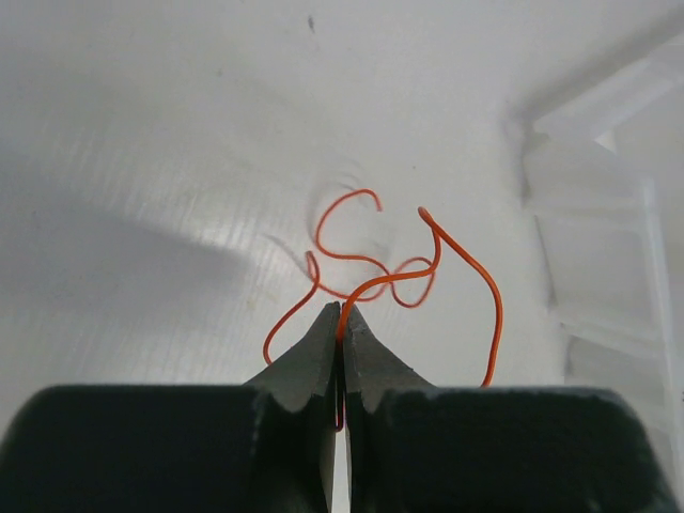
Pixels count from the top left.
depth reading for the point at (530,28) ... 25.7 cm
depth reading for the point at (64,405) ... 3.2 cm
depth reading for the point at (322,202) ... 20.6 cm
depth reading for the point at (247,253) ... 19.2 cm
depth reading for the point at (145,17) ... 15.8 cm
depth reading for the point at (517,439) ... 3.1 cm
